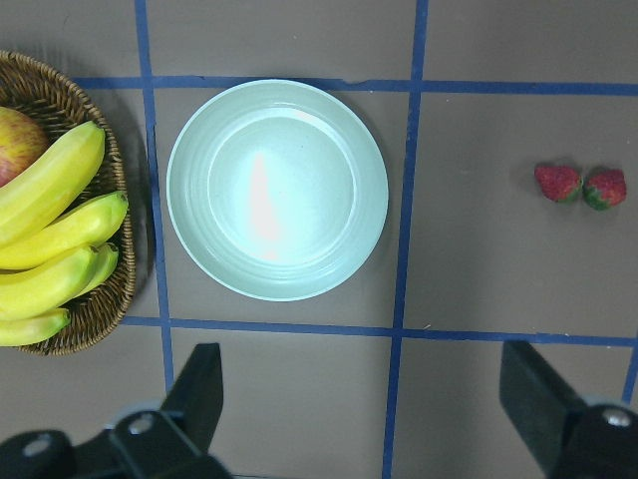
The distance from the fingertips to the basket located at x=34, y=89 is 40.5 centimeters.
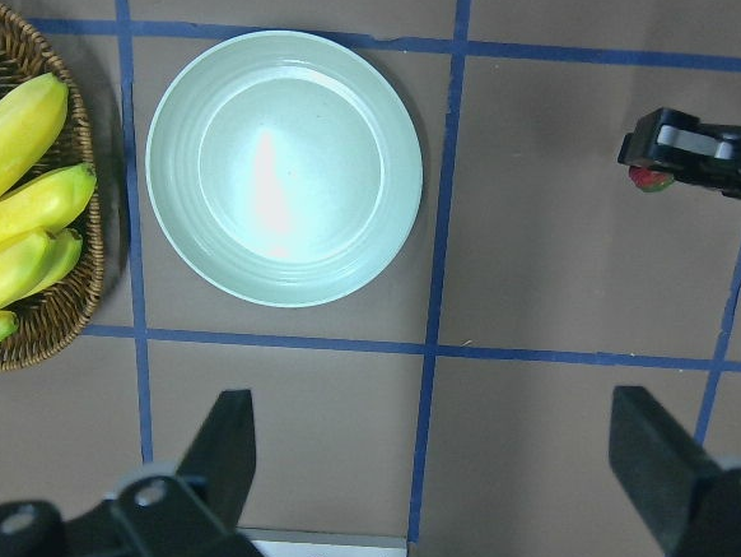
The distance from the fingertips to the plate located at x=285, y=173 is 31.4 centimeters.
